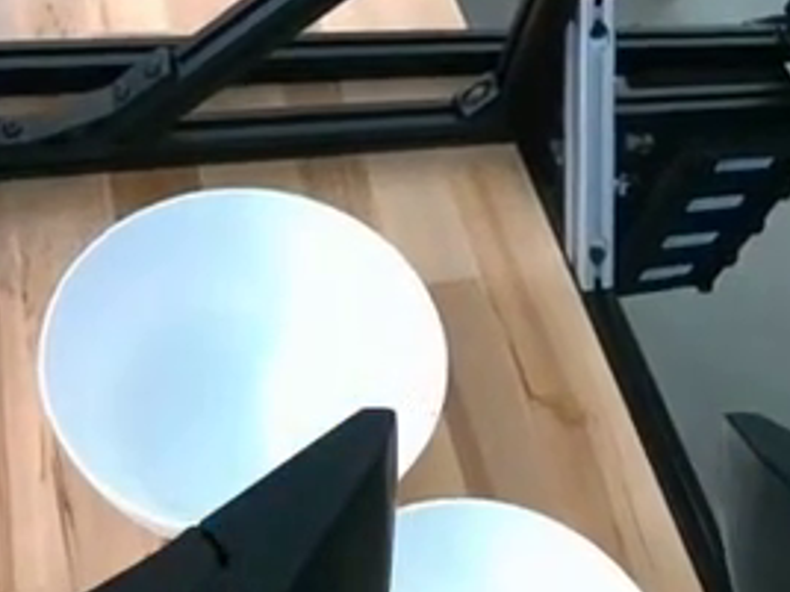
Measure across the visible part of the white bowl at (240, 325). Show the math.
True size ≈ 15.5 cm
Edges: (42, 402), (429, 295)
Size in pixels = √((429 − 42)² + (402 − 295)²) = 402 px
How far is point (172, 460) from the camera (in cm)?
39.1
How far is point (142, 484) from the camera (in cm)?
37.4
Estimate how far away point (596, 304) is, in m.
0.506
